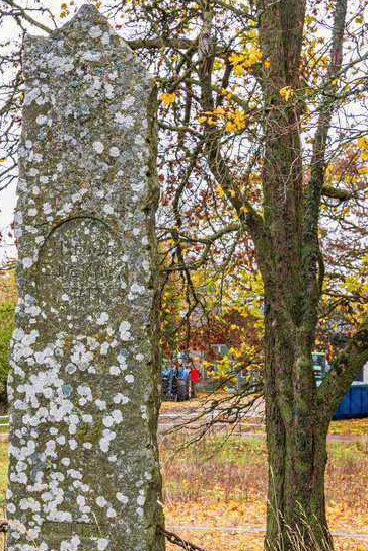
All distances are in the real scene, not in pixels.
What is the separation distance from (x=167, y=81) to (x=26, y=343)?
3773 millimetres

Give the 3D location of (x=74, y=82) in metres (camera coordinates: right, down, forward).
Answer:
(-0.60, -1.04, 4.13)

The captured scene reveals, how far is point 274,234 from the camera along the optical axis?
6.97m

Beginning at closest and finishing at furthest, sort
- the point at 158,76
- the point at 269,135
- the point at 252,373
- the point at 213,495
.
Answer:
1. the point at 269,135
2. the point at 158,76
3. the point at 252,373
4. the point at 213,495

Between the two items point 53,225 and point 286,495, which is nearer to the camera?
point 53,225

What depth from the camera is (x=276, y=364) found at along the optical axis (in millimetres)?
6864

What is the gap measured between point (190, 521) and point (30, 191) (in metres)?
8.94

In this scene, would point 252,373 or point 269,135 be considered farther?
point 252,373

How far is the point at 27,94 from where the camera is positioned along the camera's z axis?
13.7 feet

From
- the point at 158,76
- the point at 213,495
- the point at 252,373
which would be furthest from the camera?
the point at 213,495

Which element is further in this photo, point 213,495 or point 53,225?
point 213,495

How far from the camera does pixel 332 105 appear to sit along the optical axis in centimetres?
571

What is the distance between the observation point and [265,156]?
6.96 meters

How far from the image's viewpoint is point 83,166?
4029 mm

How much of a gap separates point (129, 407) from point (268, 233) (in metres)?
3.52

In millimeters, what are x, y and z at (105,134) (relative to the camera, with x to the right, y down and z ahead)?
(-422, -752, 4053)

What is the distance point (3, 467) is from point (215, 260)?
36.6 feet

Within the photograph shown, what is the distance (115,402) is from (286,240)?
11.6 ft

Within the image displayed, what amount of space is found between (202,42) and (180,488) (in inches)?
414

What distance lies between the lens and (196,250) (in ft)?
29.1

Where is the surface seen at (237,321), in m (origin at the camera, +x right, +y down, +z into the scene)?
(0.78, 0.68, 10.81)

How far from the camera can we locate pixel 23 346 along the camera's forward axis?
389 centimetres

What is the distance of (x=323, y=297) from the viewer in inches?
369
